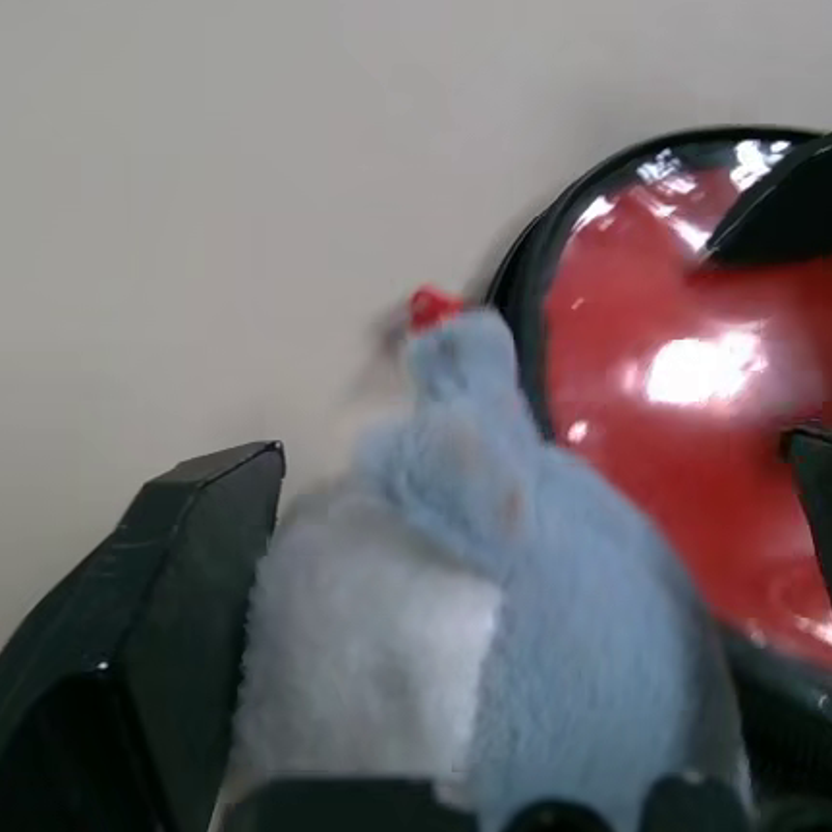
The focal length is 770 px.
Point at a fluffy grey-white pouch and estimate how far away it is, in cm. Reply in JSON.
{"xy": [471, 583], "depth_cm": 7.5}
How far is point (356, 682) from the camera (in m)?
0.073
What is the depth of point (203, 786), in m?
0.070
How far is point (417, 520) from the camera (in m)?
0.077
